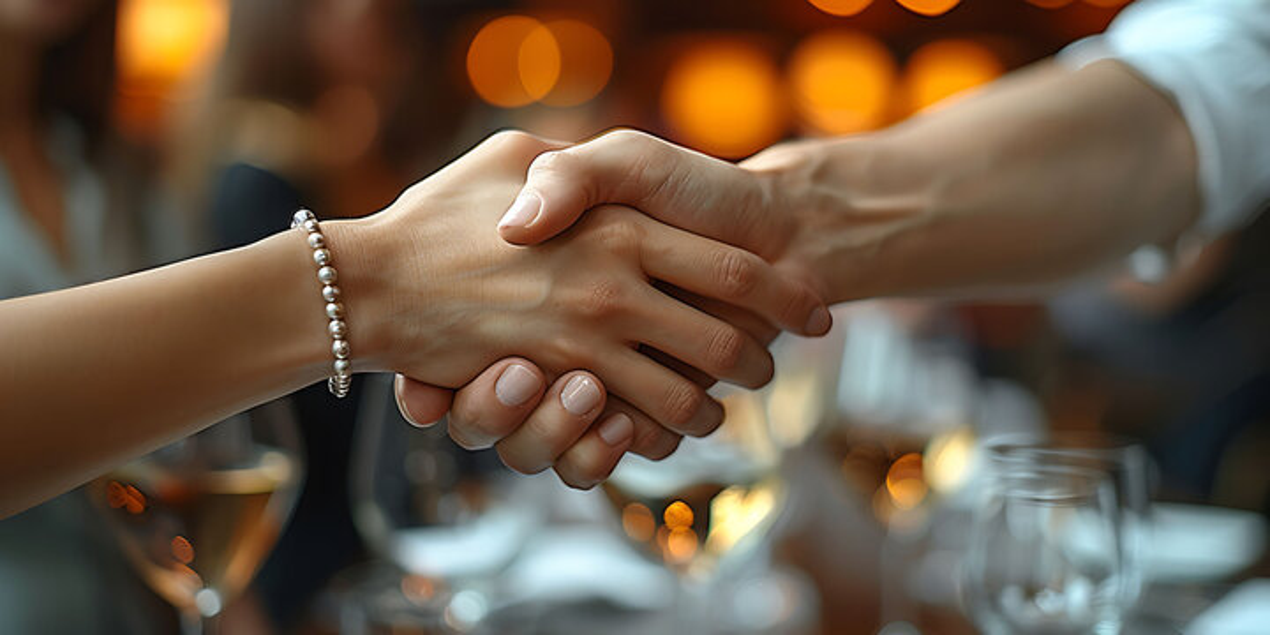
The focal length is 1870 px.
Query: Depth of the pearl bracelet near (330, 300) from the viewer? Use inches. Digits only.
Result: 24.2
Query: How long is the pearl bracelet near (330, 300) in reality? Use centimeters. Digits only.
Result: 6.2
